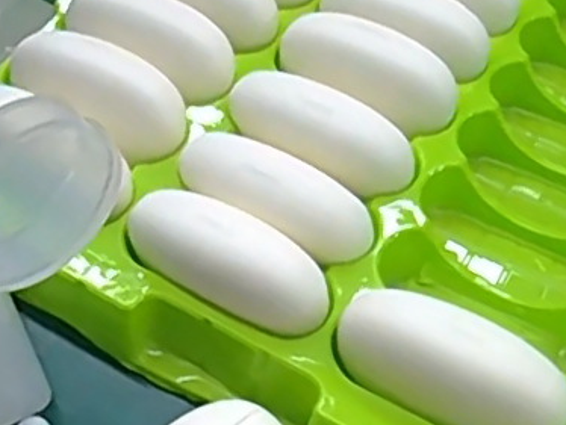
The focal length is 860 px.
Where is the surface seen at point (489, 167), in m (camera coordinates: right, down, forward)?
(0.078, -0.017, 0.322)

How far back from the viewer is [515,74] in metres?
0.329

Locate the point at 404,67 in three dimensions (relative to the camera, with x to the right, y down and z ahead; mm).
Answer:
(43, -52, 303)

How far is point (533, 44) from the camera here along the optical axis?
349 mm

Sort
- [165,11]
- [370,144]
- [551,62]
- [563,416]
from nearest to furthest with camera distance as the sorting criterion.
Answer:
[563,416] < [370,144] < [165,11] < [551,62]

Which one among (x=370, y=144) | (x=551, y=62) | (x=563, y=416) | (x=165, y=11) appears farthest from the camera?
(x=551, y=62)

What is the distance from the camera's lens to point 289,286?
0.818ft

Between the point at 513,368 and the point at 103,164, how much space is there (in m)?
0.128

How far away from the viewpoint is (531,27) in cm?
34.6

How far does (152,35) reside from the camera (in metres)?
0.312

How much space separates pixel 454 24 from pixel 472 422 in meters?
0.151

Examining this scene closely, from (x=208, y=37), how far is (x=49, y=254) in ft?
0.500

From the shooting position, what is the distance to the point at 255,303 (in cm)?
24.8

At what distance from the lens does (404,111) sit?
30.3 cm

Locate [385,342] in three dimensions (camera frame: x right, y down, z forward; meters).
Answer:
(0.029, 0.037, 0.245)

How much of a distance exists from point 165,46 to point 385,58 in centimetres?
7.9

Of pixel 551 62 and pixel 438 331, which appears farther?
pixel 551 62

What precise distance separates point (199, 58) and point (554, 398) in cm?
16.9

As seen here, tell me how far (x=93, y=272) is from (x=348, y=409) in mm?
88

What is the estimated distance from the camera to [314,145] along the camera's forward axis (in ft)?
0.914

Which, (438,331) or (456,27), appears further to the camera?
(456,27)

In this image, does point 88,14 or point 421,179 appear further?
point 88,14

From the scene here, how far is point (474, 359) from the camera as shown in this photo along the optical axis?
0.782ft
